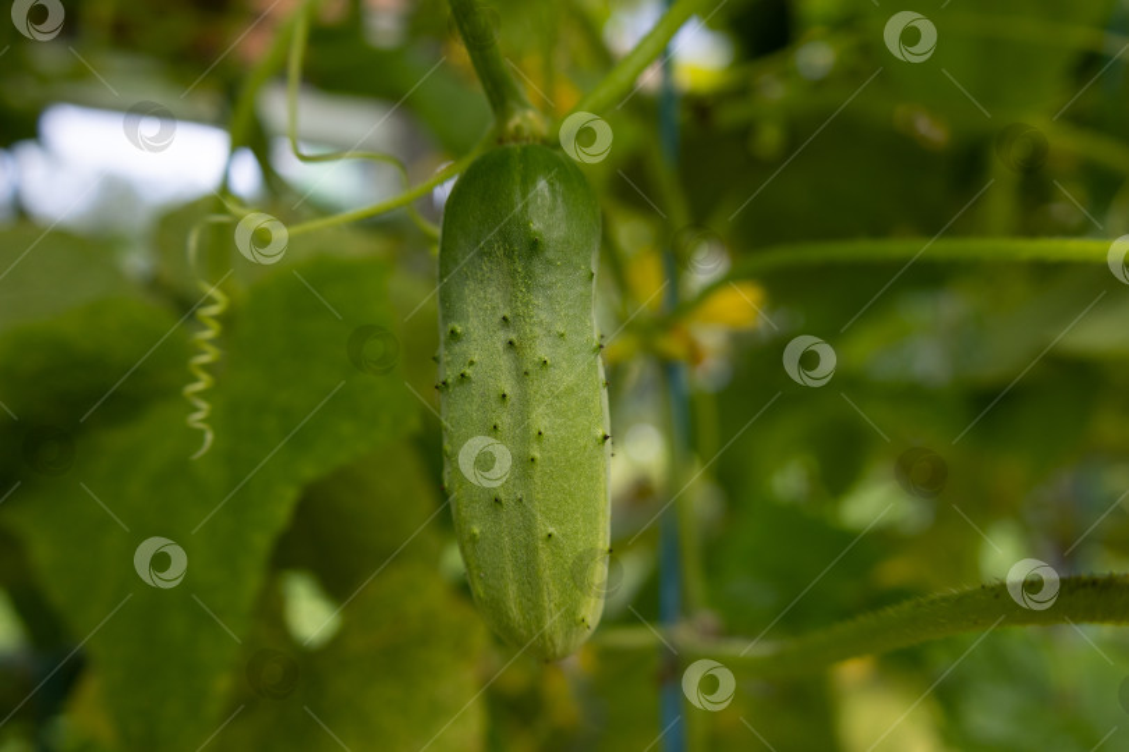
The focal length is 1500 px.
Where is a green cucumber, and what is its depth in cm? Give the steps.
Position in the image: (526, 394)
Endpoints: (513, 148), (542, 658)
Size in pixels = √((542 - 513)² + (658 - 148)²) = 511 px
Real size ≈ 9.0 cm
Distance from the camera = focal length × real size / size in pixels = 1500 × 9.0 / 511 = 26.4 cm
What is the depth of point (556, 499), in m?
0.258
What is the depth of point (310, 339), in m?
0.365
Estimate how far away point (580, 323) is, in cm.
26.8
